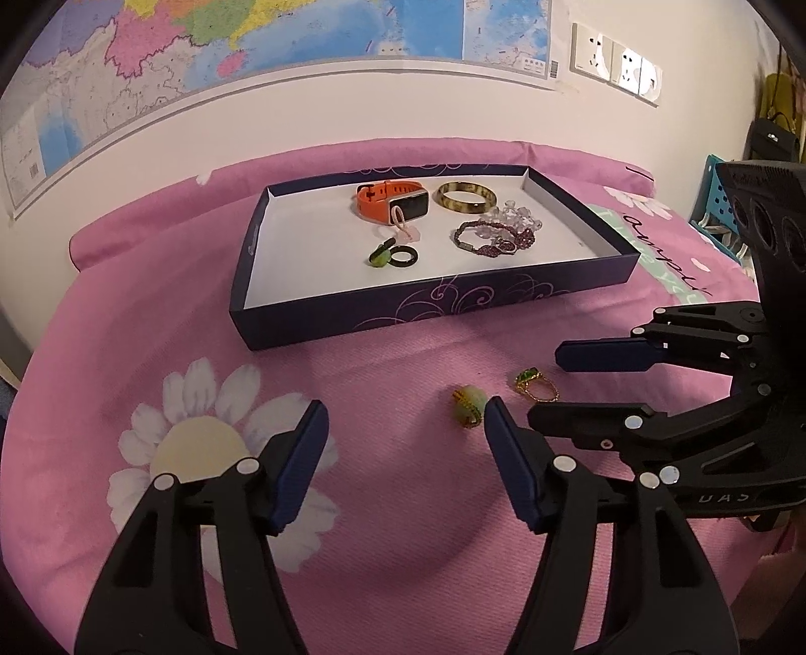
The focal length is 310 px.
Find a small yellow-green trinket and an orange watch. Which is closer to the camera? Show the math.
Small yellow-green trinket: at (468, 399), depth ~ 13.5 cm
Orange watch: at (415, 201), depth ~ 25.3 cm
Comparison: 13.5 < 25.3
Closer: small yellow-green trinket
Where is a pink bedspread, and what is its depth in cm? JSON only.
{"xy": [407, 551], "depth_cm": 9.9}
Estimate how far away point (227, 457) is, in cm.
12.1
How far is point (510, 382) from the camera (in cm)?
15.6
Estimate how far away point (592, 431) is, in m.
0.096
